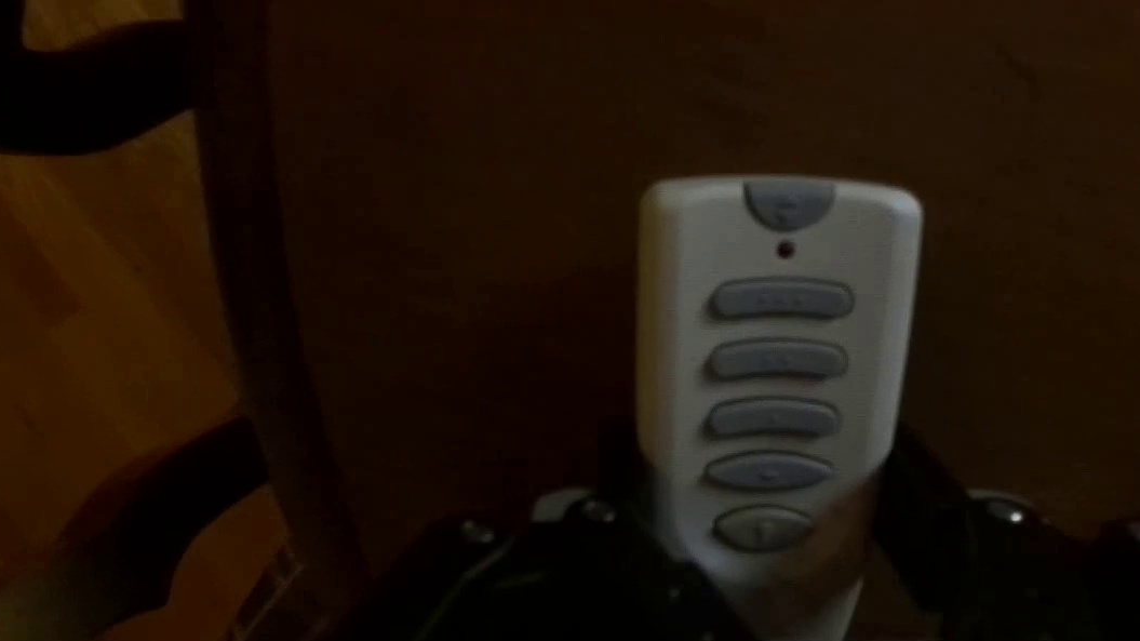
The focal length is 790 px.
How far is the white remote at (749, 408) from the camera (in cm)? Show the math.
Physical size ~ 4.8 cm
Edge pixels: (636, 399), (896, 421)
Apparent size = sqrt((896 - 636)**2 + (421 - 399)**2) = 261 px
Depth = focal length * physical size / apparent size = 790 * 4.8 / 261 = 14.5 cm
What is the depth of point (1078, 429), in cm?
18.8
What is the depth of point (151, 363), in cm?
100.4
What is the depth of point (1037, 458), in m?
0.19
